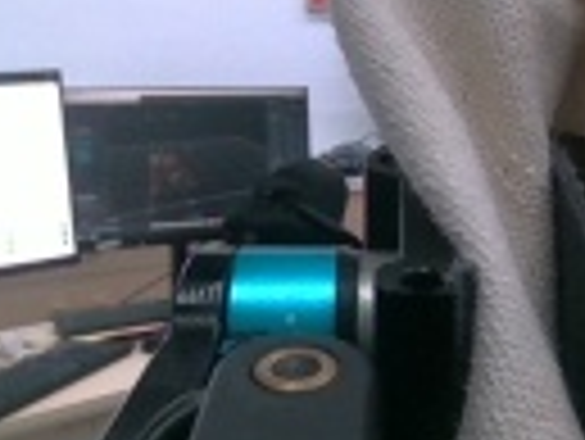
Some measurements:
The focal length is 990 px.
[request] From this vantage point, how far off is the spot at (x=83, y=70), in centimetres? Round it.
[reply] 329 cm
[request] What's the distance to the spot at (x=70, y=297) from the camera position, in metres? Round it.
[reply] 2.38 m
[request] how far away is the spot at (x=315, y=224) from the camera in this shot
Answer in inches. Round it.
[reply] 73 in
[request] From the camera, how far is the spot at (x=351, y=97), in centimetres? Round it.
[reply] 371 cm
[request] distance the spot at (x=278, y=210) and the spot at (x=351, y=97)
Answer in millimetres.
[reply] 1904 mm
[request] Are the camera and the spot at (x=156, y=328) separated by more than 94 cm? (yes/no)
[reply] yes
